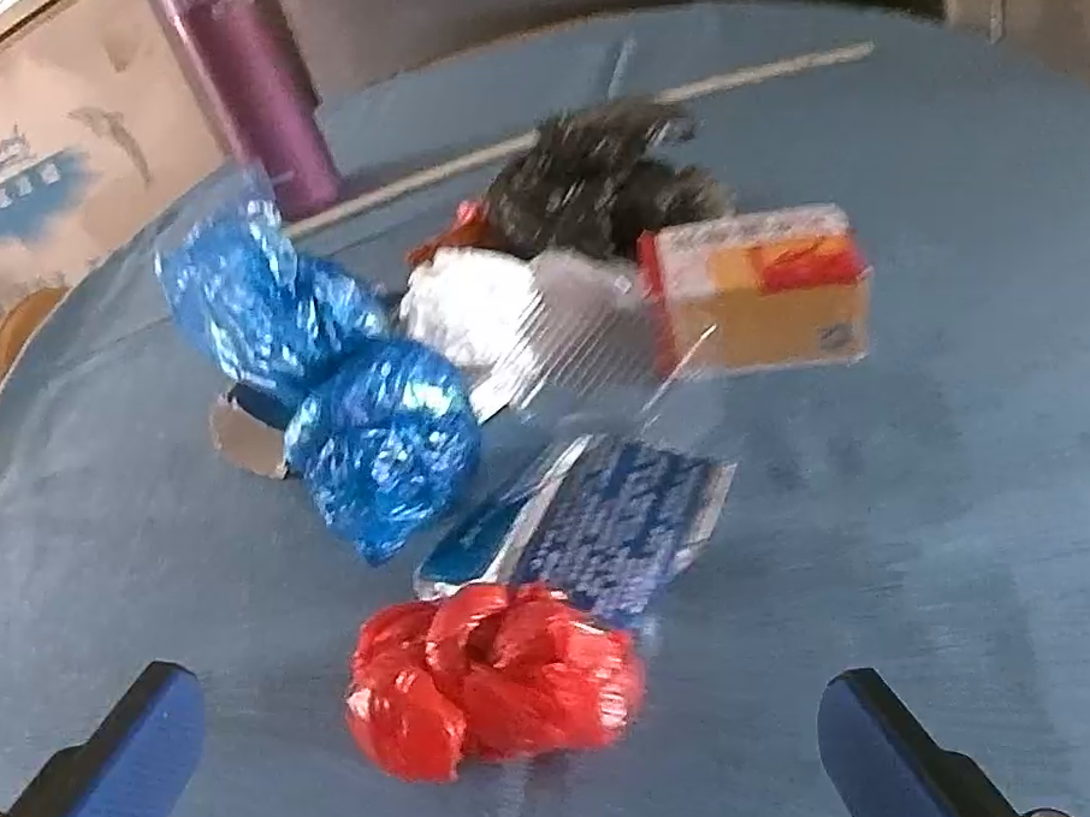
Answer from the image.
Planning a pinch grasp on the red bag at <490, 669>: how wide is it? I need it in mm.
Approximately 49 millimeters
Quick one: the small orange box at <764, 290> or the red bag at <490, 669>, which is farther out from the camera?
The small orange box
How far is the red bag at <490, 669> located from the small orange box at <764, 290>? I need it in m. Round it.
Approximately 0.16 meters
